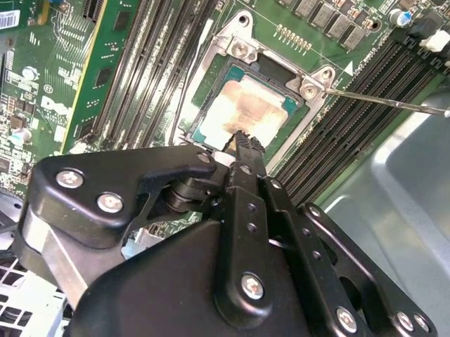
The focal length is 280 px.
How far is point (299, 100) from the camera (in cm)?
16.3
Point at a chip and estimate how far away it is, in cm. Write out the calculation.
Position in the image: (103, 75)
Edges: (99, 86), (106, 67)
Apparent span = √((106 − 99)² + (86 − 67)²) = 20 px
True span ≈ 1.0 cm
Distance from the camera = focal length × true span / apparent span = 280 × 1.0 / 20 = 14.0 cm
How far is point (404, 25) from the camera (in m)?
0.137
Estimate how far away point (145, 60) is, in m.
0.153
